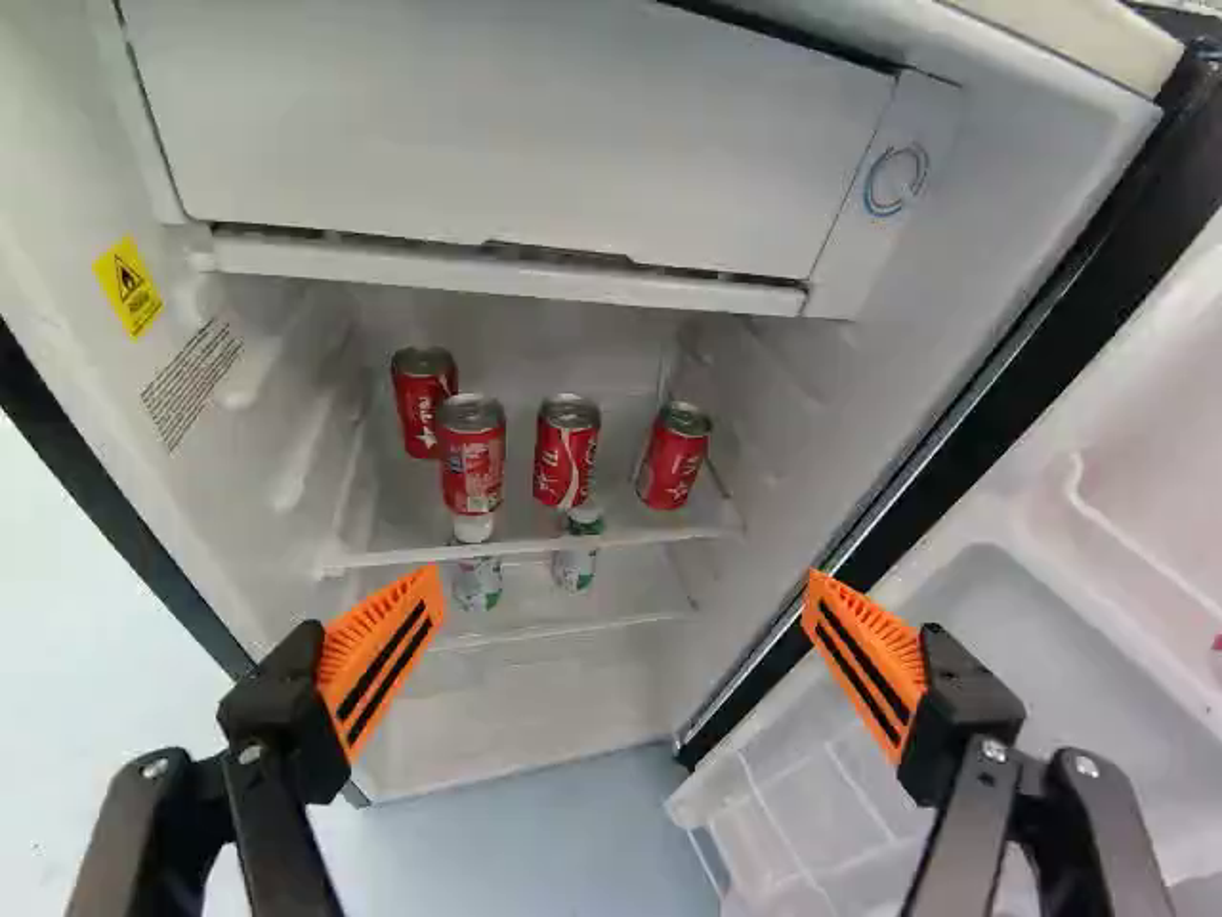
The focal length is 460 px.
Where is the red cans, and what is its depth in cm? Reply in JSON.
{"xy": [568, 457], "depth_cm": 41.2}
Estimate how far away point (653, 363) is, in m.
0.635
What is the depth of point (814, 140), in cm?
23.7
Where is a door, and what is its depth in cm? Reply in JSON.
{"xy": [1070, 602], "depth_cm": 19.3}
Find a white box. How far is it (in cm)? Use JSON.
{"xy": [499, 134], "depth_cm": 20.0}
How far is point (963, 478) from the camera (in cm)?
27.7
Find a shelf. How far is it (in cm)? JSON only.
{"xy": [392, 558], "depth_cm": 38.8}
